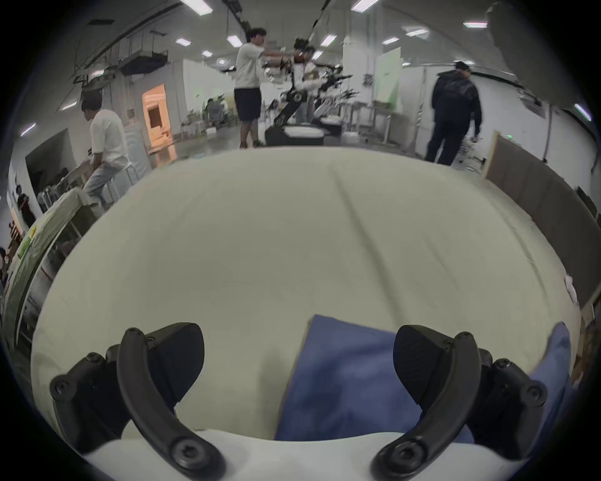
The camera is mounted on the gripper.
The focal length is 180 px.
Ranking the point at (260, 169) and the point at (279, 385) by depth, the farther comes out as the point at (260, 169).
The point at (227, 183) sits 402 mm from the camera.
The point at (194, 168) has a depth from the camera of 548 mm.
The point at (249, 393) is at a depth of 105 mm.
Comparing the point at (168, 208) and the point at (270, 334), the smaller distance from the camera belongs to the point at (270, 334).
